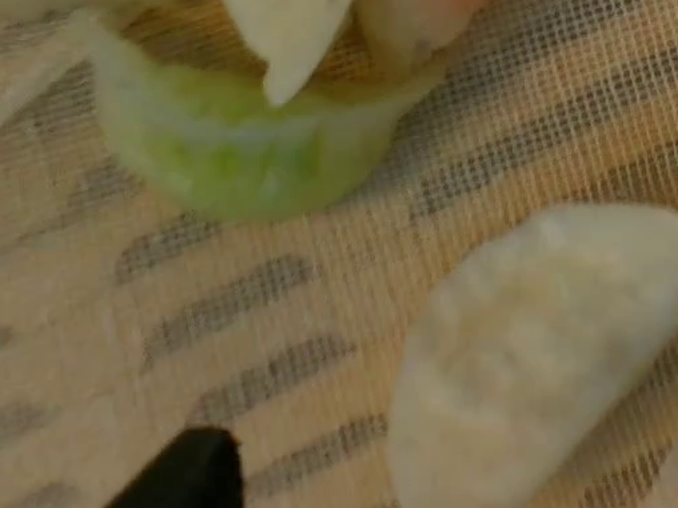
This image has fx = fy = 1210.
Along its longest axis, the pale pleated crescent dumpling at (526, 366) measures 0.063 meters.
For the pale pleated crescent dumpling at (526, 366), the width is 0.034 meters.
